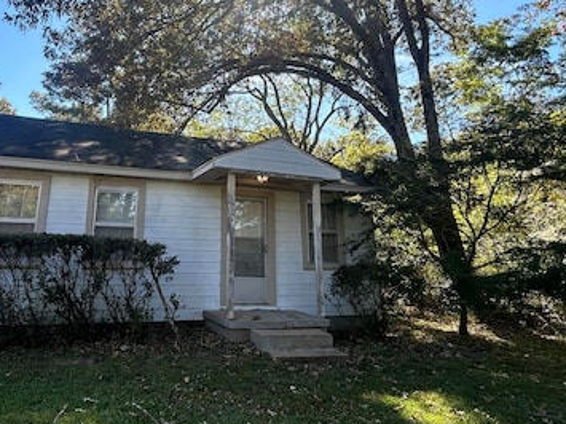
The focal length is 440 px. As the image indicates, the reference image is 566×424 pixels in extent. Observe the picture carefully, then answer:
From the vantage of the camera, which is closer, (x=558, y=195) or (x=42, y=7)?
(x=42, y=7)

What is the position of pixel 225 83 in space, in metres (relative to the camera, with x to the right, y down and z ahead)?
(-1.71, -3.79, 12.45)

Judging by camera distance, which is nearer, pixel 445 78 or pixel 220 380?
pixel 220 380

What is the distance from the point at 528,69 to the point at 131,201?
11044 millimetres

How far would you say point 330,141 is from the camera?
81.7 ft

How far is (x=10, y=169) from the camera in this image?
266 inches

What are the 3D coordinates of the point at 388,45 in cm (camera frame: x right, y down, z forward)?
(268, -445, 1190)

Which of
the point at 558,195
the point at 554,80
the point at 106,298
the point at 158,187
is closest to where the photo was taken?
the point at 106,298

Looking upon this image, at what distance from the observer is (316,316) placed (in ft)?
27.9

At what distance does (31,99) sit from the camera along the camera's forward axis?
84.4ft

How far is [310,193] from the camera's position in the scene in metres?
9.50

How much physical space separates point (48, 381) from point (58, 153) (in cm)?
400

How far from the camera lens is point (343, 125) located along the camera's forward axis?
18.8 m

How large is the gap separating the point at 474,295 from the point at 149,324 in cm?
550

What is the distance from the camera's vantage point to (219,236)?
857cm

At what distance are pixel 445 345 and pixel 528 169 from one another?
3312 mm

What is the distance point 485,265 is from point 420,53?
19.2ft

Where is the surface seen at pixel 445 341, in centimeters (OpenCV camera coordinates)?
(277, 224, 908)

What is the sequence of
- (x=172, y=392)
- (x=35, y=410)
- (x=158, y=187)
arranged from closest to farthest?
1. (x=35, y=410)
2. (x=172, y=392)
3. (x=158, y=187)

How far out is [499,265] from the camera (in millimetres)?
8597

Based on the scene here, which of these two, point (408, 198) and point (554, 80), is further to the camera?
point (554, 80)

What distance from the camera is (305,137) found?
2278 cm

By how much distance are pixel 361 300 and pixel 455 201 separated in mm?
2530
